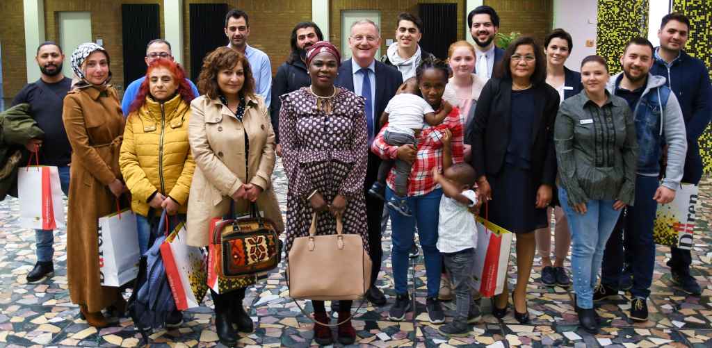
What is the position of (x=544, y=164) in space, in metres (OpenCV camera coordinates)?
(1.18, -0.06, 3.89)

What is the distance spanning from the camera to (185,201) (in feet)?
12.3

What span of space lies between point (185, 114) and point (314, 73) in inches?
34.4

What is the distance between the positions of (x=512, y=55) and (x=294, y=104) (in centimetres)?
138

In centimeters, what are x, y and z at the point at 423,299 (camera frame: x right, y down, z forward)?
(49, 91, 452)

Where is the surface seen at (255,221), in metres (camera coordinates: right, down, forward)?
(-0.59, 0.28, 3.63)

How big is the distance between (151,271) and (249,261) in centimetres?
65

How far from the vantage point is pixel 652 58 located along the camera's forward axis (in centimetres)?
408

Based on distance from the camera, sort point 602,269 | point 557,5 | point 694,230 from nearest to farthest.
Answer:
point 602,269, point 694,230, point 557,5

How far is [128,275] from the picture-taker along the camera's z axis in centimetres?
398

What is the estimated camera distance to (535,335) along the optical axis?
12.8 ft

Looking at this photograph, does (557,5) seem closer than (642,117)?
No

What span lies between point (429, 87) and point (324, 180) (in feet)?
2.87

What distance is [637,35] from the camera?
11336 millimetres

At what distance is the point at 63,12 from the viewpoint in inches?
752

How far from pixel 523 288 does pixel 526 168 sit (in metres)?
0.84

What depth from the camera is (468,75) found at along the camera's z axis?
4164 millimetres

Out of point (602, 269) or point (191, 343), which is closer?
point (191, 343)

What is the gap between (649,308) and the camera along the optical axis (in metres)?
4.33

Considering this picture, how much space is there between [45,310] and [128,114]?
1601 mm

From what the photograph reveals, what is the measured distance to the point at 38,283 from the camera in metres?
4.88

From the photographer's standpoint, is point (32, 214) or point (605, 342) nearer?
point (605, 342)

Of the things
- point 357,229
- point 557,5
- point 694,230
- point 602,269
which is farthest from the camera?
point 557,5
